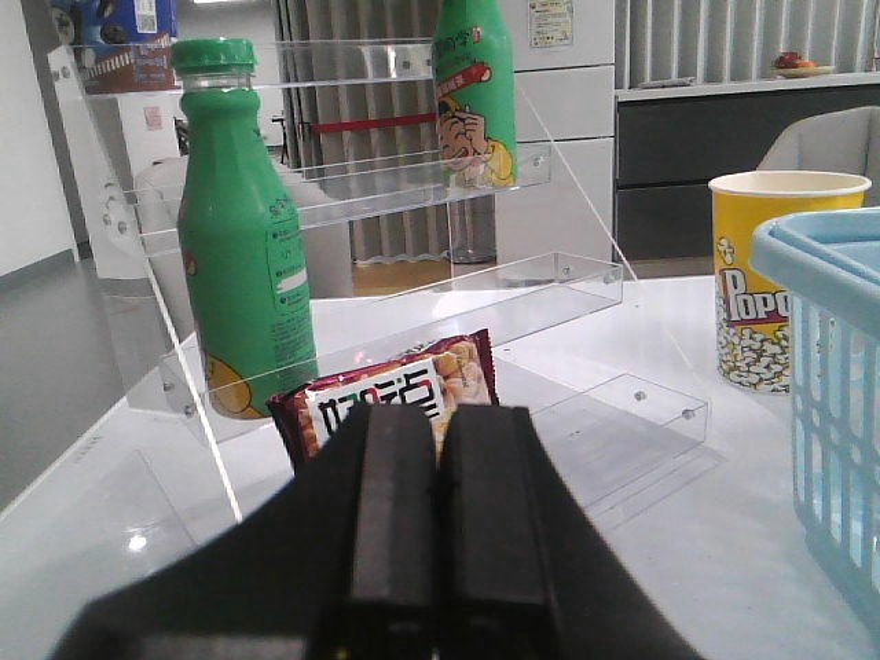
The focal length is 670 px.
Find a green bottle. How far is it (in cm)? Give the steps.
Pixel: (239, 216)
Edges: (210, 40), (267, 415)
Apparent size = √((267 - 210)² + (415 - 40)²) = 379 px
True size ≈ 19.8 cm
Depth = focal length · true size / apparent size = 670 · 19.8 / 379 = 35.0 cm
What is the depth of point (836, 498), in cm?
35.4
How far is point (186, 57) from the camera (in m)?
0.334
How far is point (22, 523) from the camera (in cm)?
47.5
